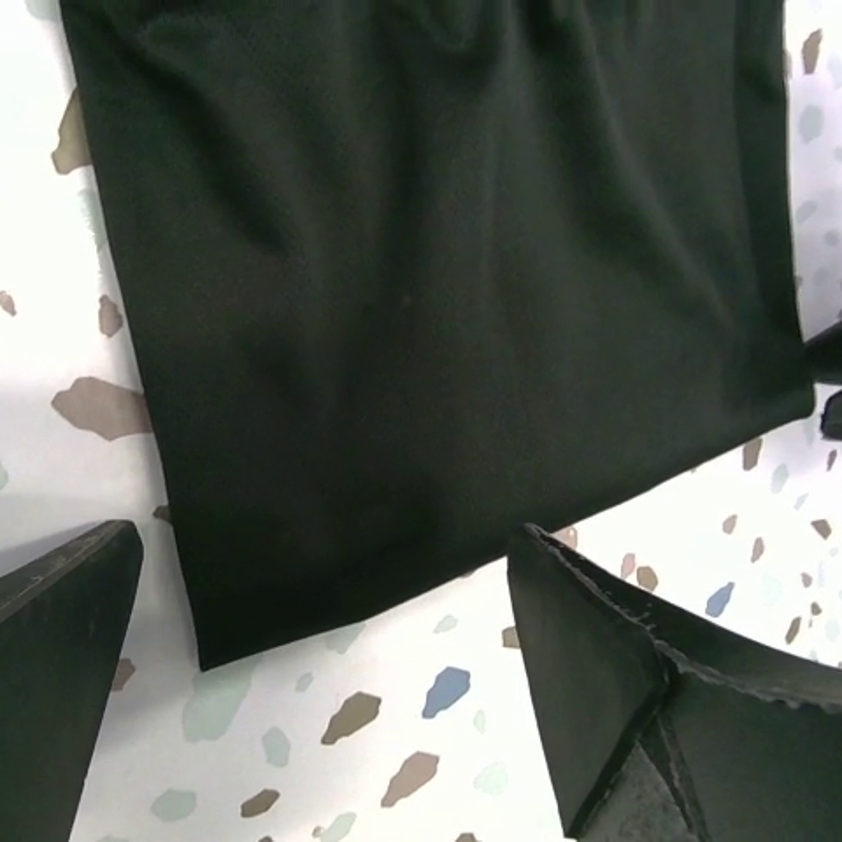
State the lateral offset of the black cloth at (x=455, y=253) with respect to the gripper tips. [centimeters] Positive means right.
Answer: +3.3
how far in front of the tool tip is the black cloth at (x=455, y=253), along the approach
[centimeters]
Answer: 6.9
